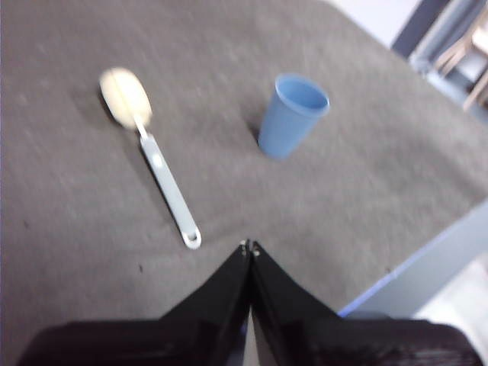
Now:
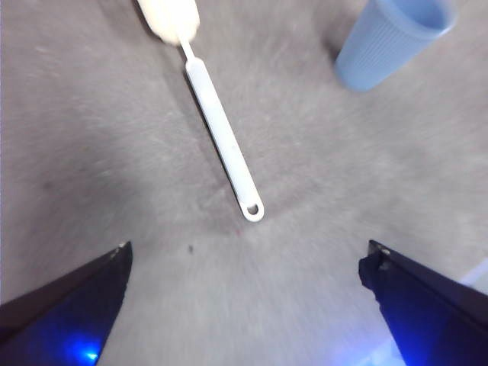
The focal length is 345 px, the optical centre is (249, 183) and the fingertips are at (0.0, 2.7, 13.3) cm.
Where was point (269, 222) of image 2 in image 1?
[205, 248]
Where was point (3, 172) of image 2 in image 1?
out of view
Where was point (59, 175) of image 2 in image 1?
[37, 217]
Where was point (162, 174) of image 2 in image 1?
[119, 216]
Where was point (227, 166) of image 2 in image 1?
[172, 209]
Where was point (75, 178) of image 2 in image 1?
[49, 219]
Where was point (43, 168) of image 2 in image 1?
[25, 213]
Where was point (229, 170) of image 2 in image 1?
[174, 211]
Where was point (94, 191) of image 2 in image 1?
[63, 228]
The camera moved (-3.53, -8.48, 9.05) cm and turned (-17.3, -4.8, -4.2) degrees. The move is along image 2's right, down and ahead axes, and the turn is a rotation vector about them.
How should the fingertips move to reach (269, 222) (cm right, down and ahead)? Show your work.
Match in image 1: (205, 248)
Lens distortion: small
Without the rotation = (205, 248) rotated by (17.3, 4.8, 4.2) degrees = (234, 141)
Parallax in y = 141 - 222 = -81 px
Pixels from centre = 141 - 183 = -42 px
Depth = (focal length × move down - pixels from centre × move ahead) / parallax = (345 × (-8.48) - (-42) × 9.05) / (-81) = (-2925.6 - (-380.1)) / (-81) = -2545.5 / (-81) = 31.4 cm
Right of the camera = (x - centre x) × depth / focal length = (269 - 249) × 31.4 / 345 = 1.8 cm
Down from the camera = (y - centre y) × depth / focal length = (222 - 183) × 31.4 / 345 = 3.5 cm
Offset = (right, down, depth) - fingertips = (1.8, 3.5, 31.4) - (0.0, 2.7, 13.3) = (1.8, 0.8, 18.1) cm
Between the fingers? no
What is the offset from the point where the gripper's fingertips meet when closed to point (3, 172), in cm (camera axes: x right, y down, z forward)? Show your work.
Match in image 1: out of view, so can't triangulate
Depth ≈ 27.1 cm
Right of the camera = (x - centre x) × depth / focal length = (3 - 249) × 27.1 / 345 = -19.3 cm
Down from the camera = (y - centre y) × depth / focal length = (172 - 183) × 27.1 / 345 = -0.9 cm
Offset = (right, down, depth) - fingertips = (-19.3, -0.9, 27.1) - (0.0, 2.7, 13.3) = (-19.3, -3.6, 13.8) cm
Between the fingers? no
